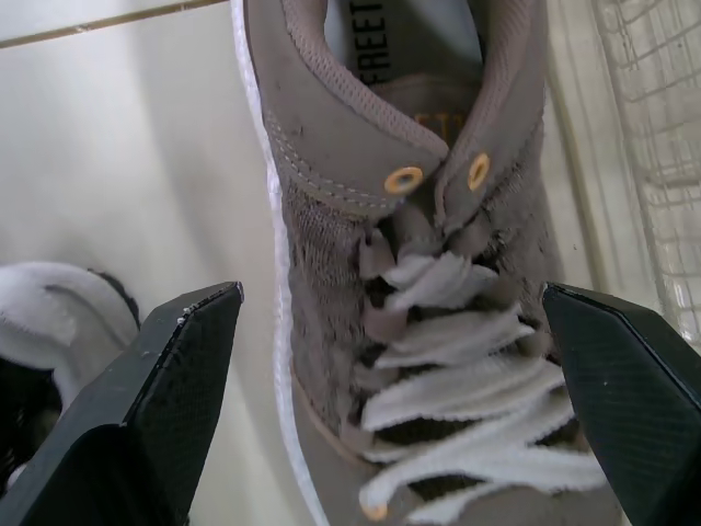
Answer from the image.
Is the point at column 510, row 273 further back in the scene than the point at column 85, row 84?
A: Yes
B: No
Answer:
B
is the point at column 214, row 306 nearer to camera compared to the point at column 236, row 252
A: No
B: Yes
Answer:
B
whether the point at column 579, row 344 is farther from the viewer than the point at column 91, row 92
A: No
B: Yes
Answer:
A
Estimate the distance from the camera to the point at column 188, row 237.
A: 35 cm
B: 16 cm
C: 24 cm
Answer:
B
